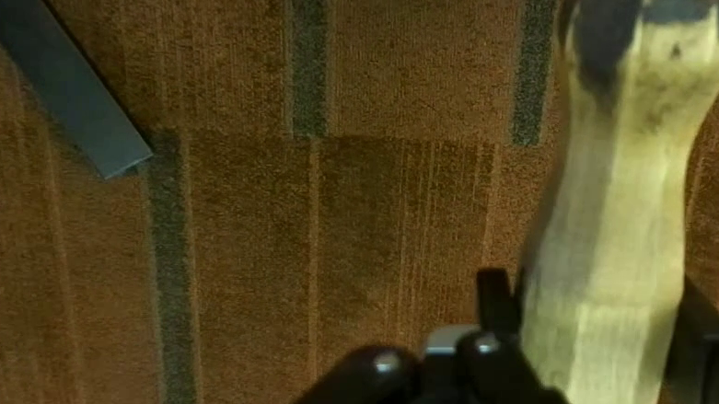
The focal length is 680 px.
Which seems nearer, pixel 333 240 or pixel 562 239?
pixel 562 239

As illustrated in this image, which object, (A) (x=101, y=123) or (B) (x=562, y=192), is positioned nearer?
(B) (x=562, y=192)

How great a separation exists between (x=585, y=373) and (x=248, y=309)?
0.907 m

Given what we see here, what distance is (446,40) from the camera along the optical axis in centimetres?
88.7

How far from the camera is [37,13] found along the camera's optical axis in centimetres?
85.1

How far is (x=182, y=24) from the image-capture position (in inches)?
34.95

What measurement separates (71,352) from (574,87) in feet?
3.389

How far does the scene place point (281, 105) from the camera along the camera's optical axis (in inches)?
36.03

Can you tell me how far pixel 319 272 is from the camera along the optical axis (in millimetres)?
988

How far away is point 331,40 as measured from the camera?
889 mm

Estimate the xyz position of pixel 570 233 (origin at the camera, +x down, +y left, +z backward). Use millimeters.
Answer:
(6, -43, -134)

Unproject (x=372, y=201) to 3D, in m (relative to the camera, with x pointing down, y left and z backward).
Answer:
(-0.001, -0.020, -0.953)

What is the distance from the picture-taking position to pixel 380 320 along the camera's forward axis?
1.010 meters

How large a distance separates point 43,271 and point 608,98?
0.993m

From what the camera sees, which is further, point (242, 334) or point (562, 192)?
point (242, 334)

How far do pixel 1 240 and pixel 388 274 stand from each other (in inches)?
20.33

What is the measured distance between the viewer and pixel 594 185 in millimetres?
130

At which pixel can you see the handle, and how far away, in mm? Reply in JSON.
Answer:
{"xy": [625, 181], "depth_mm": 126}
